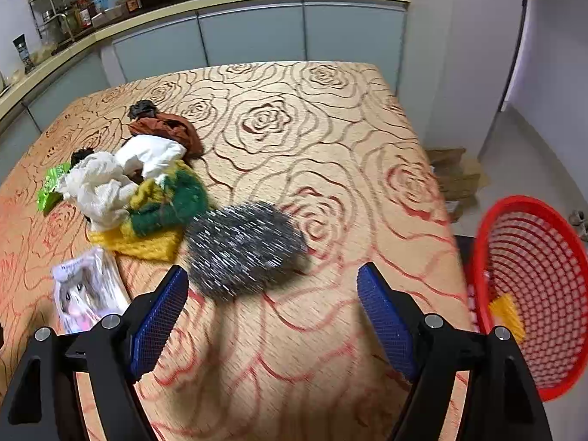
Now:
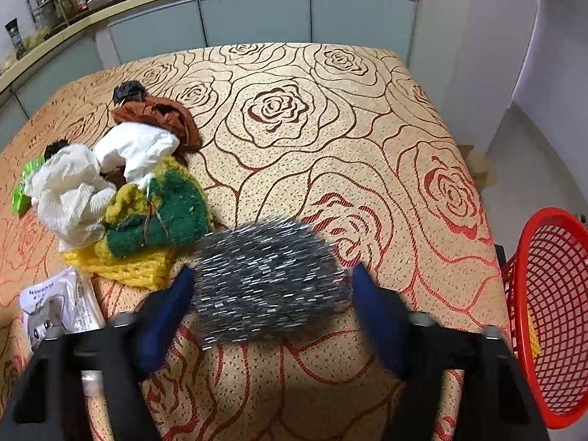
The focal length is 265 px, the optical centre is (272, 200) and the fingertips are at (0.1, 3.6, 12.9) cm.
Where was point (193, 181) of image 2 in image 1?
[197, 177]
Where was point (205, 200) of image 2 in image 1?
[206, 192]
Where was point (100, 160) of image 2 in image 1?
[122, 164]
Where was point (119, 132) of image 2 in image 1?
[137, 142]
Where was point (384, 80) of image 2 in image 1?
[360, 92]
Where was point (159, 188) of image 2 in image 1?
[171, 183]
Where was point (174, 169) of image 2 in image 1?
[183, 168]
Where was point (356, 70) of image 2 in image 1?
[336, 84]
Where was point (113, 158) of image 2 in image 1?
[133, 162]
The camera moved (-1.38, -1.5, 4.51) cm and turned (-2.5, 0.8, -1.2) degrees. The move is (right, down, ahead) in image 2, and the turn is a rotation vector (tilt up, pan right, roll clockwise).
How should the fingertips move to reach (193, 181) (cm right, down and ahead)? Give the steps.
In image 1: (197, 177)
Lens distortion: small
Without the rotation = (197, 177) rotated by (2.5, -0.8, 1.2) degrees = (193, 164)
Disparity in y = 164 - 181 = -17 px
Pixels from centre = 164 - 200 = -36 px
Depth = (focal length · move down - pixels from centre · move ahead) / disparity = (265 · (-1.5) - (-36) · 4.51) / (-17) = (-397.5 - (-162.36)) / (-17) = -235.14 / (-17) = 13.8 cm
Right of the camera ≈ -4.3 cm
Down from the camera ≈ -1.0 cm
From the fingertips = (right, down, depth) - fingertips = (-4.3, -1.0, 13.8) - (0.1, 3.6, 12.9) = (-4.4, -4.6, 0.9) cm
Is that point where the fingertips would close? no
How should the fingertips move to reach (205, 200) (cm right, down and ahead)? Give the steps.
In image 1: (206, 192)
Lens distortion: small
Without the rotation = (206, 192) rotated by (2.5, -0.8, 1.2) degrees = (202, 179)
Disparity in y = 179 - 200 = -21 px
Pixels from centre = 179 - 200 = -21 px
Depth = (focal length · move down - pixels from centre · move ahead) / disparity = (265 · (-1.5) - (-21) · 4.51) / (-21) = (-397.5 - (-94.71)) / (-21) = -302.79 / (-21) = 14.4 cm
Right of the camera ≈ -3.8 cm
Down from the camera ≈ 0.0 cm
From the fingertips = (right, down, depth) - fingertips = (-3.8, 0.0, 14.4) - (0.1, 3.6, 12.9) = (-3.9, -3.6, 1.5) cm
Is that point where the fingertips would close? no
